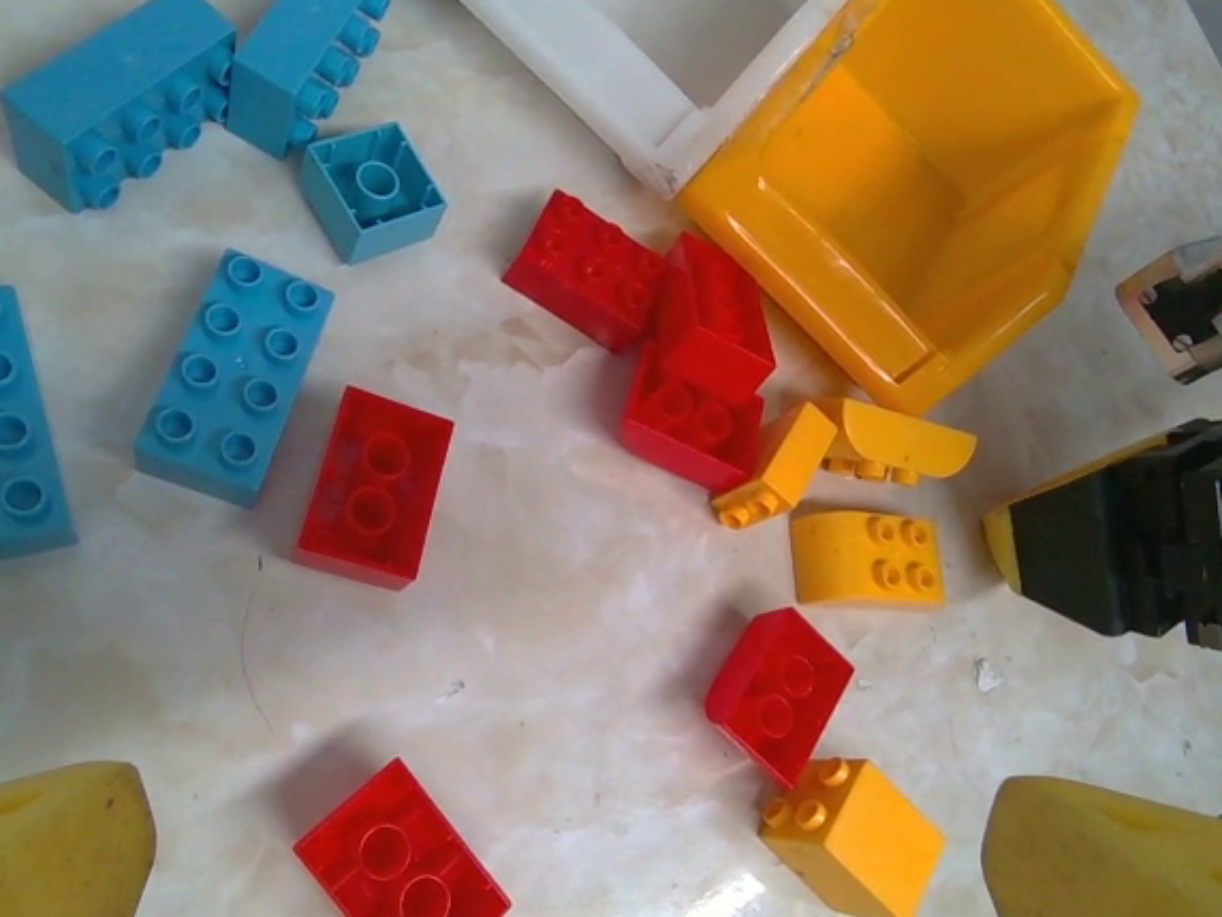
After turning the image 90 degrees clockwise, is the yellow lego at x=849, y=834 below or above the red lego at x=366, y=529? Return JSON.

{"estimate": "below"}

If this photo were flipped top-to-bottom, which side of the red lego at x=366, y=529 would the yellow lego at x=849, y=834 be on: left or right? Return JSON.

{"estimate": "right"}

